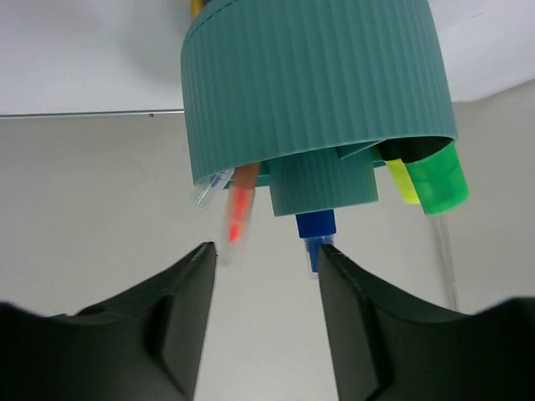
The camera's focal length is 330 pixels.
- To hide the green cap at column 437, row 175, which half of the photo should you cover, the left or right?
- right
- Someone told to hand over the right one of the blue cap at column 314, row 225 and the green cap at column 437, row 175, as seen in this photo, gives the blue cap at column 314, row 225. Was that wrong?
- yes
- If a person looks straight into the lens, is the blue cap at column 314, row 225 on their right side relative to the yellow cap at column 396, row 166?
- yes
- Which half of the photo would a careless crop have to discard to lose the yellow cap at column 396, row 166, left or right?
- right
